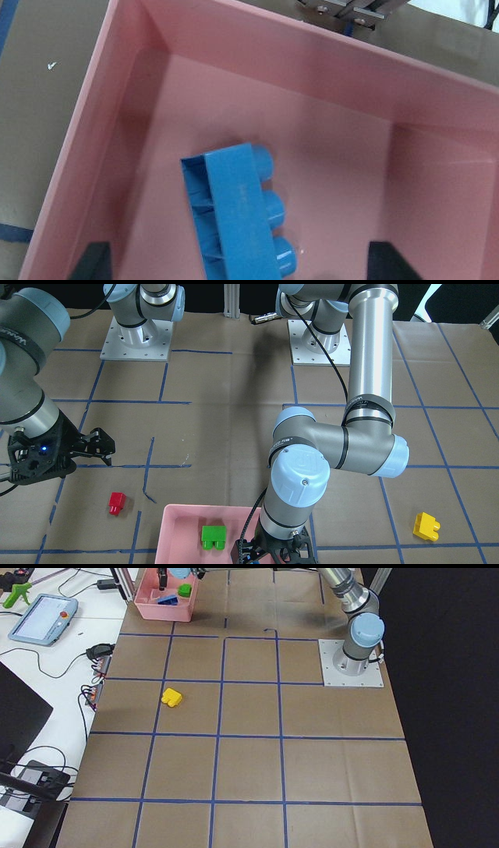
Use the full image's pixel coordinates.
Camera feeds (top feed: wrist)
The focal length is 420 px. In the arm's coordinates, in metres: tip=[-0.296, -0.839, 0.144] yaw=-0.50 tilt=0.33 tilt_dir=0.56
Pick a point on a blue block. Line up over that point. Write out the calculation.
Blue block: at (239, 231)
Spot straight below the gripper: (199, 214)
Error right in the image ≈ 0.023 m
Error up in the image ≈ -0.009 m
Image right, in the arm's axes = (cos(yaw), sin(yaw)) = (cos(-0.50), sin(-0.50)) = (0.878, -0.479)
Image up, in the arm's axes = (-sin(yaw), cos(yaw)) = (0.479, 0.878)
Move = error right × image right + error up × image up = 0.023 × (0.878, -0.479) + (-0.009) × (0.479, 0.878) = (0.016, -0.019) m
Goal = tip + move = (-0.296, -0.839) + (0.016, -0.019) = (-0.280, -0.858) m
Distance to move = √(0.016² + (-0.019)²) = 0.025 m
Lined up before the move (within 0.02 m)? 0.025 ≥ 0.02, so no
